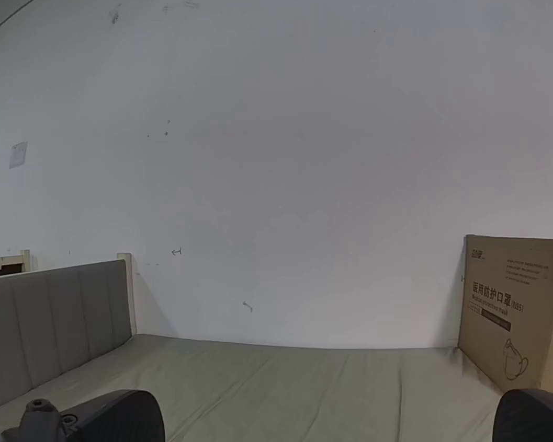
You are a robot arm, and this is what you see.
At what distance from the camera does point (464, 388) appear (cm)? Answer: Depth: 68.7 centimetres.
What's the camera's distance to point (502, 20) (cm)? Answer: I'd estimate 105.1 centimetres.
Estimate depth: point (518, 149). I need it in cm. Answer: Depth: 102.8 centimetres.
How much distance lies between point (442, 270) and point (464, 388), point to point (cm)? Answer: 52.2 centimetres
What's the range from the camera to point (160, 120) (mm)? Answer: Close to 1336 millimetres.
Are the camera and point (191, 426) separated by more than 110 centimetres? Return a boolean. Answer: False
